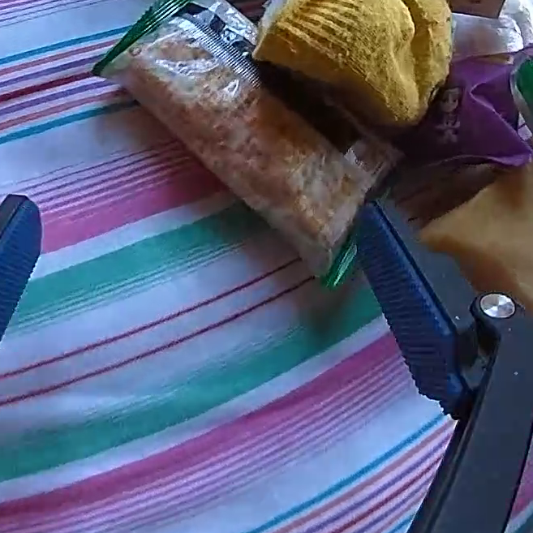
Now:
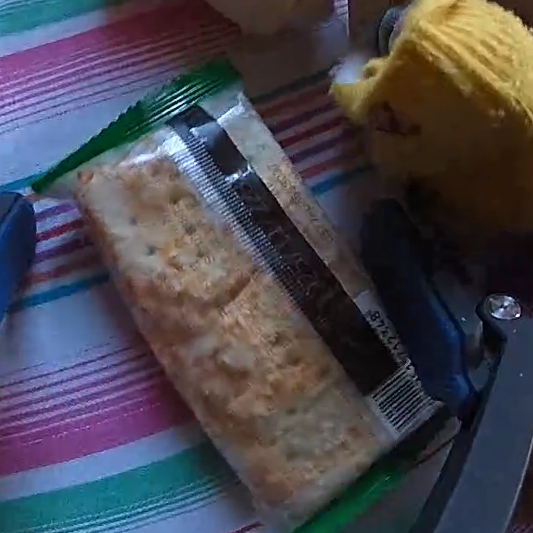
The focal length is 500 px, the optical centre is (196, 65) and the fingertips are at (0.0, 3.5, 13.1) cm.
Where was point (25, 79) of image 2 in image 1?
out of view
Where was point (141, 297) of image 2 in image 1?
[190, 113]
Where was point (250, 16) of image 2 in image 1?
out of view
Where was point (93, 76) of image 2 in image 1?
out of view
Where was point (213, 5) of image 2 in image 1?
out of view
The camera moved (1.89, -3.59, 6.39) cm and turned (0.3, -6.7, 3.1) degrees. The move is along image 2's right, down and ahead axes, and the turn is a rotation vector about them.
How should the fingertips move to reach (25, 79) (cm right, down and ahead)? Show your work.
Same point in image 1: out of view, so can't triangulate
Depth: about 13.9 cm
Right of the camera: about -5.0 cm
Down from the camera: about 0.4 cm
Offset = (right, down, depth) - fingertips = (-5.0, 0.4, 13.9) - (0.0, 3.5, 13.1) = (-5.0, -3.1, 0.8) cm
Between the fingers? no
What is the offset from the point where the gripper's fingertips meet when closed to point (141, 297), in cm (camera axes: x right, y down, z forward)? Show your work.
Same point in image 1: (190, 113)
Lens distortion: too large to triangulate
Depth: about 9.5 cm
Right of the camera: about -1.1 cm
Down from the camera: about 4.8 cm
Offset = (right, down, depth) - fingertips = (-1.1, 4.8, 9.5) - (0.0, 3.5, 13.1) = (-1.1, 1.3, -3.6) cm
Between the fingers? maybe
